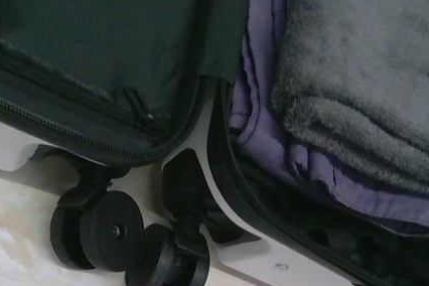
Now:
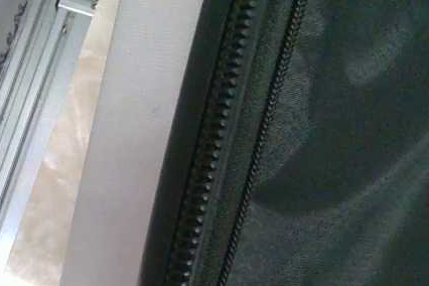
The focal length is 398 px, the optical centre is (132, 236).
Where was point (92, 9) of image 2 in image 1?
out of view
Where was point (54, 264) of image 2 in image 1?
out of view
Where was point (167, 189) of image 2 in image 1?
moved
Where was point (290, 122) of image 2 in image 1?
out of view
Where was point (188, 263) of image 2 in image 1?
moved
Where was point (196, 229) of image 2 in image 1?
moved
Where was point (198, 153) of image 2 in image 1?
moved
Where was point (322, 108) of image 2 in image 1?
out of view
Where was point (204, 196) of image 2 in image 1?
moved
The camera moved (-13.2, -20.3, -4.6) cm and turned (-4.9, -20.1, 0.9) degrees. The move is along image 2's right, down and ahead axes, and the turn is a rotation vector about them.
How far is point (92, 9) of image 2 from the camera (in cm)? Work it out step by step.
Match in image 1: out of view, so can't triangulate
Estimated depth ~ 39.8 cm
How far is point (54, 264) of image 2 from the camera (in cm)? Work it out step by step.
Match in image 1: out of view, so can't triangulate
Estimated depth ~ 35.5 cm
